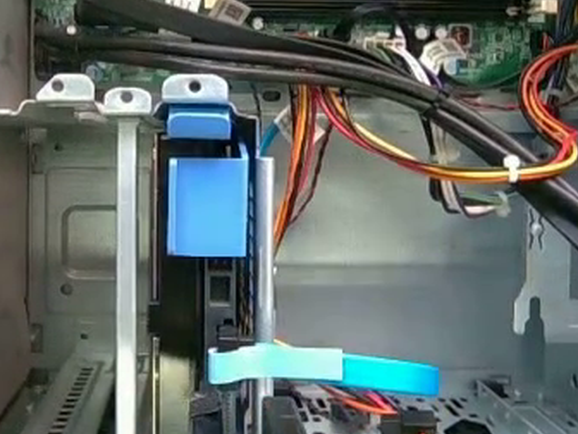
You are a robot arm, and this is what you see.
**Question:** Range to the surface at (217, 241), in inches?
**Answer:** 7.1in

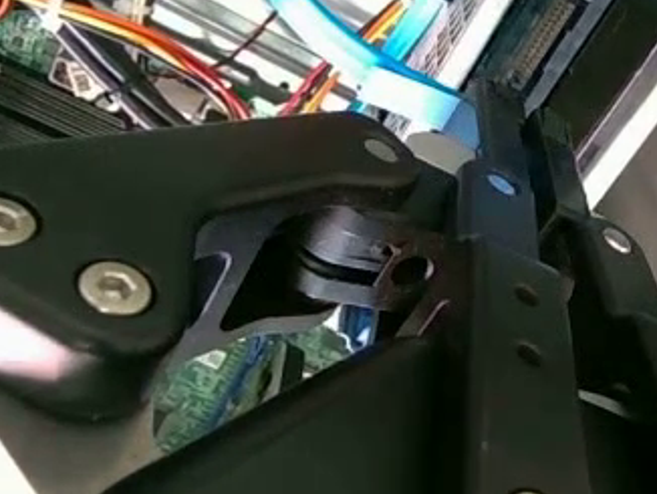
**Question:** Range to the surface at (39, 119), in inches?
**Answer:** 12.9in

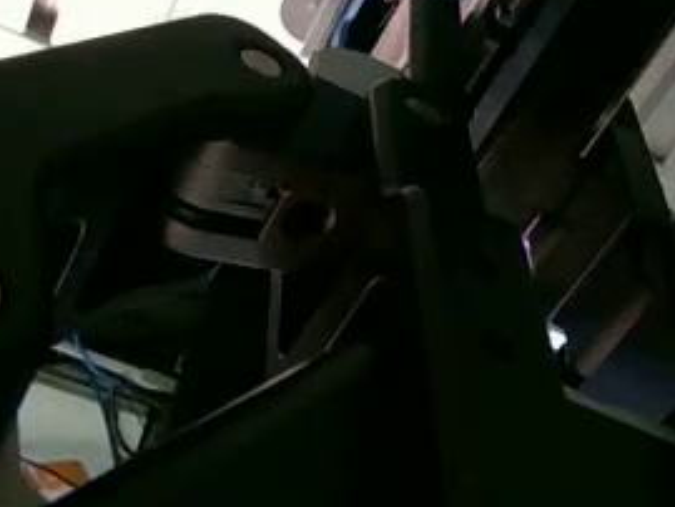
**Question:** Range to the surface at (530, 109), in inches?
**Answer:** 5.1in

